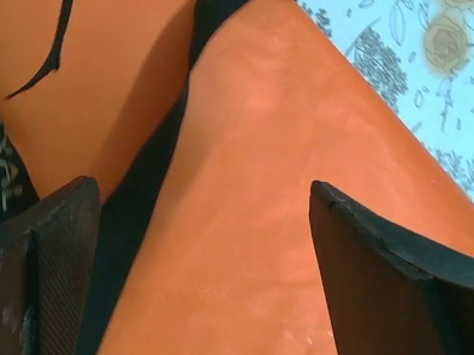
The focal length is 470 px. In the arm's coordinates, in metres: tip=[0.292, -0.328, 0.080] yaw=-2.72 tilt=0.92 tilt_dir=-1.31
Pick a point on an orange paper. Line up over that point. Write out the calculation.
Orange paper: at (276, 152)
Going straight down, the gripper lands at: (183, 180)
Gap right in the picture: about 0.039 m
Gap up in the picture: about 0.011 m
Picture right, in the arm's axes = (cos(yaw), sin(yaw)) = (cos(-2.72), sin(-2.72)) = (-0.912, -0.409)
Picture up, in the arm's axes = (-sin(yaw), cos(yaw)) = (0.409, -0.912)
Move = gap right * picture right + gap up * picture up = 0.039 * (-0.912, -0.409) + 0.011 * (0.409, -0.912) = (-0.031, -0.026) m
Target = tip + move = (0.292, -0.328) + (-0.031, -0.026) = (0.261, -0.354) m
Length of the move = sqrt((-0.031)^2 + (-0.026)^2) = 0.040 m
Lined up already (within 0.02 m)? 0.040 >= 0.02, so no
